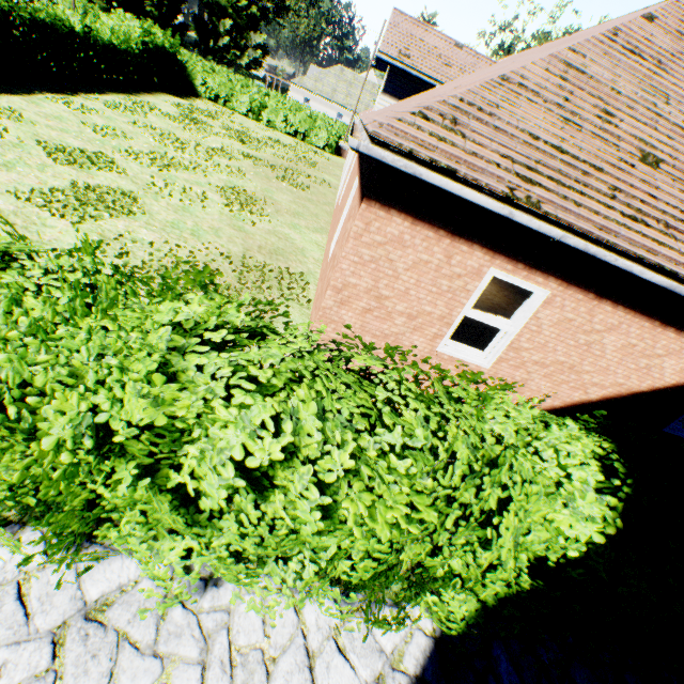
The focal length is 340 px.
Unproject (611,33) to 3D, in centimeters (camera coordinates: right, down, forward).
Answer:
(454, -519, 576)

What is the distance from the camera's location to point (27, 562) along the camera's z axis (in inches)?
84.2

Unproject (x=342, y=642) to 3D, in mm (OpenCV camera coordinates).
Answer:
(5, 2624, 2982)

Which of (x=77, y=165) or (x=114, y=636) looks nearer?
(x=114, y=636)

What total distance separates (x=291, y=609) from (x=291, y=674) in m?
0.42

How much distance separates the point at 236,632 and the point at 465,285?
482 cm

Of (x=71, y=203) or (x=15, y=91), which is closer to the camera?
(x=71, y=203)

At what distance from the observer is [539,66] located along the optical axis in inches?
197

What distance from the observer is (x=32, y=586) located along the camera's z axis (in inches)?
101

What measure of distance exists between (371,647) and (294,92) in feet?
193

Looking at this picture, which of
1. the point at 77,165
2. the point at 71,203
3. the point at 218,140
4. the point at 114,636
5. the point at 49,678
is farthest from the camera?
the point at 218,140

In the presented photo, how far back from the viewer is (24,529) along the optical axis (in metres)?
2.79

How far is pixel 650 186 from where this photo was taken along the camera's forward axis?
5000mm

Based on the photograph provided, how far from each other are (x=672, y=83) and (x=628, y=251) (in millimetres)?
3983

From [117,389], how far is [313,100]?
5777cm

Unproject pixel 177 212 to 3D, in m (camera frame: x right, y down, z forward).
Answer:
(-4.18, -3.31, 8.71)

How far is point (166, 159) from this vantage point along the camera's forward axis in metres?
11.7

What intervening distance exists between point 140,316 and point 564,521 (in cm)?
291

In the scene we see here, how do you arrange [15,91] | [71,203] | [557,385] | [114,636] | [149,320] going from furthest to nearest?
1. [15,91]
2. [71,203]
3. [557,385]
4. [114,636]
5. [149,320]

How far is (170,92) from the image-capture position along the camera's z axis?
2352 centimetres

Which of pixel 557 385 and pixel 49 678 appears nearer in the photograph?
pixel 49 678

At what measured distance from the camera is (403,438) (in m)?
2.07

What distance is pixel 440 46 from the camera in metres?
12.8
